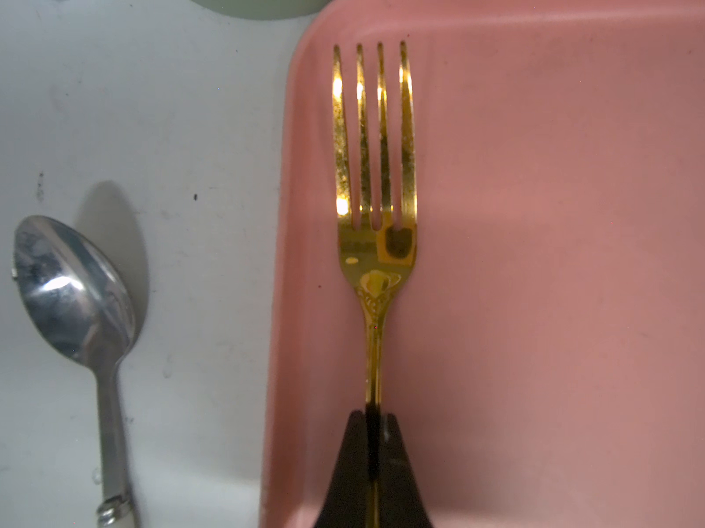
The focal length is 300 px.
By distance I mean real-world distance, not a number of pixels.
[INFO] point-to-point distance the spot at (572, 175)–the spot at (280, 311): 0.10 m
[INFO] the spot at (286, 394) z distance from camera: 0.10 m
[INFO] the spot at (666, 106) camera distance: 0.08 m
